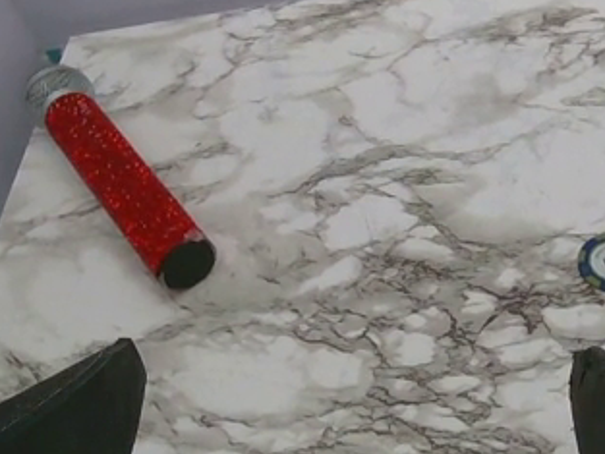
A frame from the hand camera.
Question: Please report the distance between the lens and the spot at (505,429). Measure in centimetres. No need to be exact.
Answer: About 36 centimetres

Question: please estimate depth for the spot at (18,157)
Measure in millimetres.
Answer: About 659 millimetres

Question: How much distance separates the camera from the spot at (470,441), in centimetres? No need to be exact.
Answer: About 36 centimetres

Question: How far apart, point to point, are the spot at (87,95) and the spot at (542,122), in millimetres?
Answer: About 321 millimetres

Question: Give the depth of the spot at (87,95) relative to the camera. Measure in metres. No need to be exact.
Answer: About 0.57 metres

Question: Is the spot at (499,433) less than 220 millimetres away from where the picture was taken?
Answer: No

